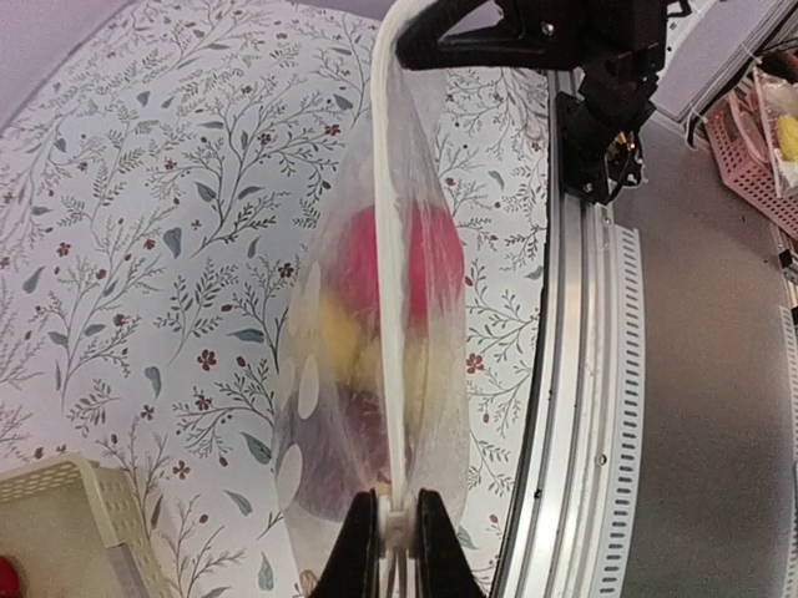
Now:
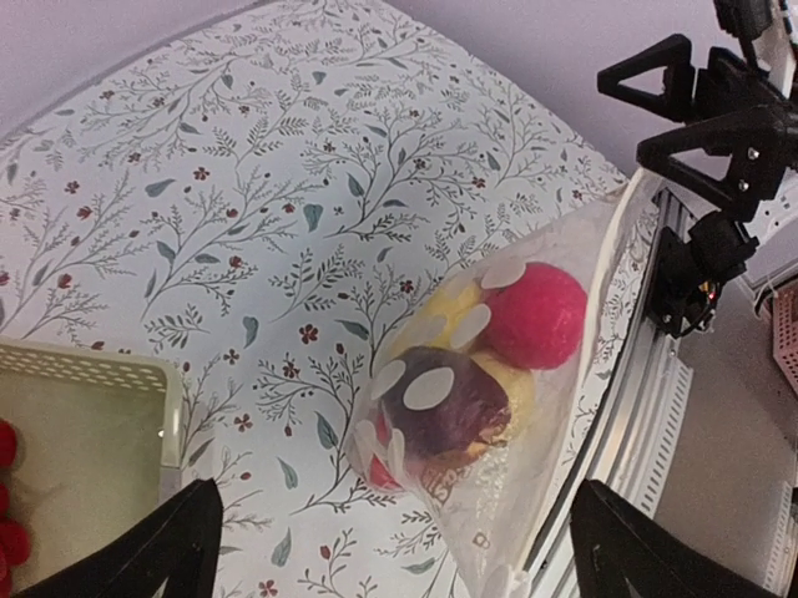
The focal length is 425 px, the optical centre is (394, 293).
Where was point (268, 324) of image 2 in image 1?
[168, 367]
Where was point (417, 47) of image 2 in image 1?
[235, 21]
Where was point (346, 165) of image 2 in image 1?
[191, 174]
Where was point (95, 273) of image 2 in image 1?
[11, 387]
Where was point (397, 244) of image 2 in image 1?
[263, 232]
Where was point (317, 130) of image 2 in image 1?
[154, 152]
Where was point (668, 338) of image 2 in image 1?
[598, 207]
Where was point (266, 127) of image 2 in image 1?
[106, 174]
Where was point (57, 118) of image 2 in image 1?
out of view
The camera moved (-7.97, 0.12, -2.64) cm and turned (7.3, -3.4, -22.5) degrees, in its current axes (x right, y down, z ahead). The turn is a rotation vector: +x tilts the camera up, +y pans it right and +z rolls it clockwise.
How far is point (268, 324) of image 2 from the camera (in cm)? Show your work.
Same point in image 1: (168, 367)
Lens distortion: too large to triangulate
Depth by eye ≈ 34.7 cm
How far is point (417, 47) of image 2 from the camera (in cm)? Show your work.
Same point in image 1: (235, 21)
Lens distortion: too large to triangulate
Depth by eye ≈ 59.4 cm
